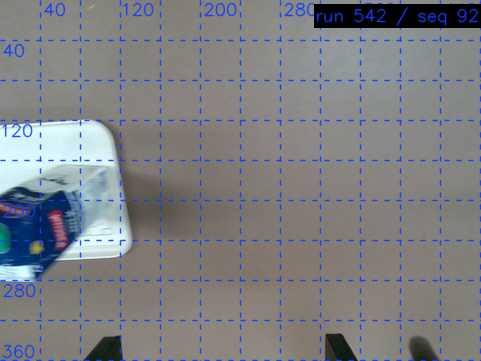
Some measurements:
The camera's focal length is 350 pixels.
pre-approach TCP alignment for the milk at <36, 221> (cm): left 20.8 and up 2.9
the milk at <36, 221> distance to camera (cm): 36.0
